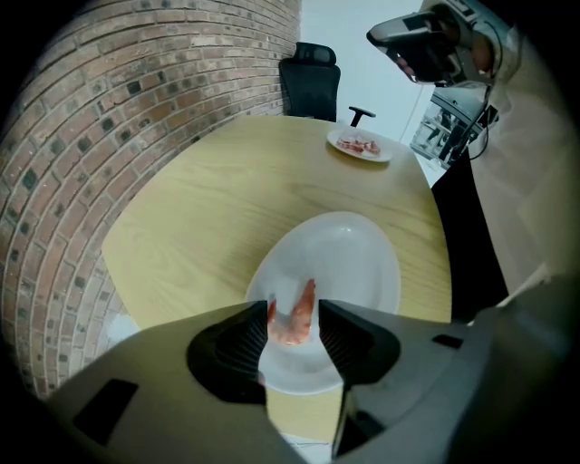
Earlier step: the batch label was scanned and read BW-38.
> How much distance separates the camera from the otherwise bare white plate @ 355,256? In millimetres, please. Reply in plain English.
Roughly 132 mm.
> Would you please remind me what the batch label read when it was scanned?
The batch label read BW-38.
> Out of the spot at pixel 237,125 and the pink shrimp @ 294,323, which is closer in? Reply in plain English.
That's the pink shrimp @ 294,323.
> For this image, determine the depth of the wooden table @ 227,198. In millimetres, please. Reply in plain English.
Estimated at 181 mm.
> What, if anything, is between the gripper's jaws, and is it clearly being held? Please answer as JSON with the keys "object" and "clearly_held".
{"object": "pink shrimp-like piece", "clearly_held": "can't tell"}
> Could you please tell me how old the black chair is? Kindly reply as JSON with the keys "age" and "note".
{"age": null, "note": "The chair's age can't be told from the photo."}
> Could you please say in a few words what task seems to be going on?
Handling shrimp on a plate
